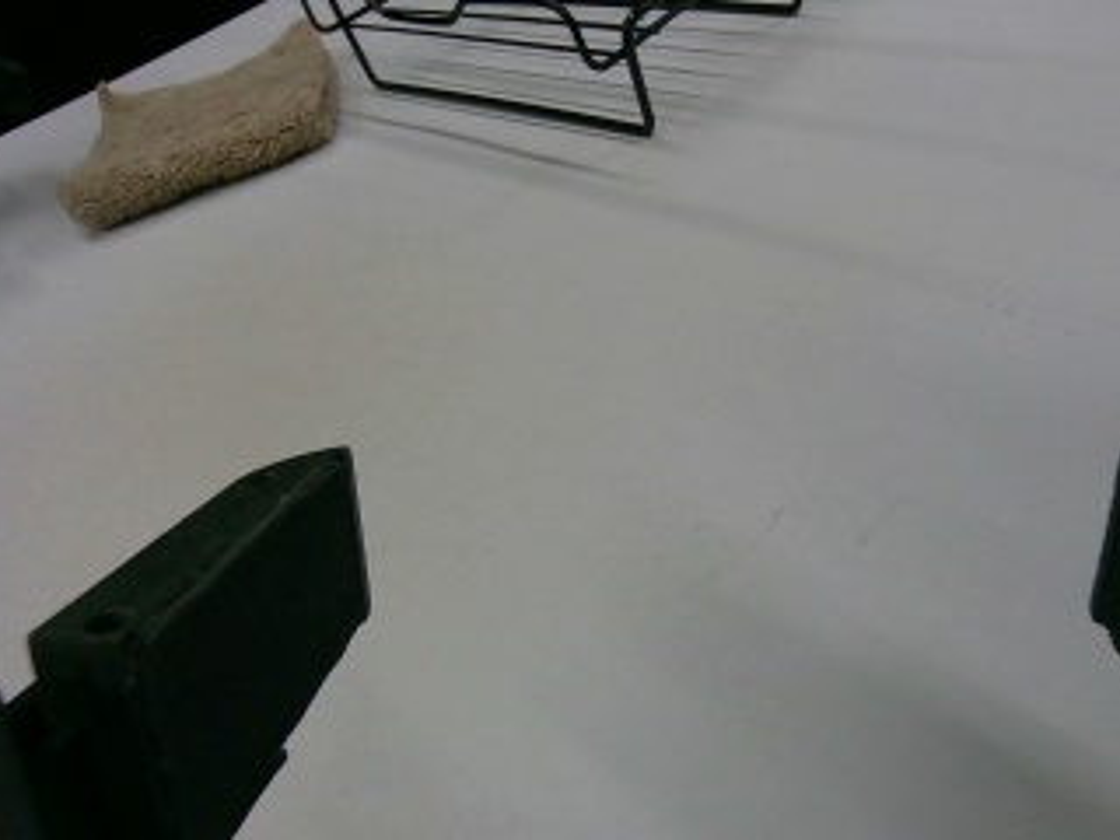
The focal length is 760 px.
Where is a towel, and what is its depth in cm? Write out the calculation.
Pixel: (204, 120)
Edges: (75, 168), (334, 80)
Span in the image = sqrt((334 - 75)^2 + (168 - 80)^2) = 274 px
True span ≈ 13.5 cm
Depth = focal length * true span / span in the image = 760 * 13.5 / 274 = 37.4 cm
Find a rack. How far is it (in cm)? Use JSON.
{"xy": [512, 54], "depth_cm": 38.7}
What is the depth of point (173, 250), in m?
0.327
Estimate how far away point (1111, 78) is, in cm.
24.5
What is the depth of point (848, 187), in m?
0.238
